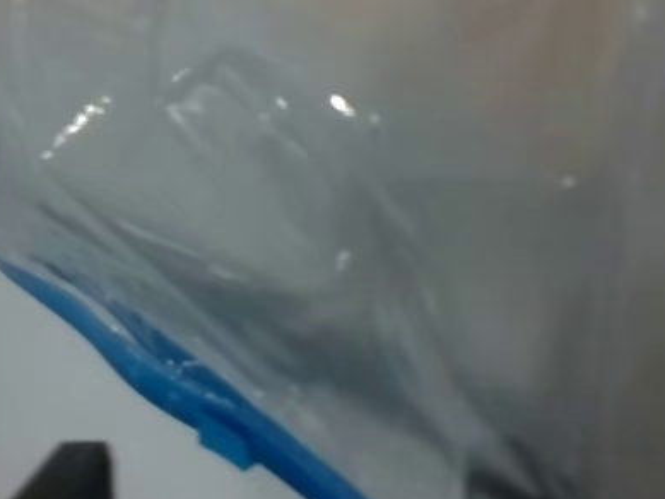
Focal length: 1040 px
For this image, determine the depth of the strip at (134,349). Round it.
Somewhere near 20 centimeters.
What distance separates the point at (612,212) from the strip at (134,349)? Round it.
10 centimeters or so.
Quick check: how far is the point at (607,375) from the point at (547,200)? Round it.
Just about 2 centimeters.
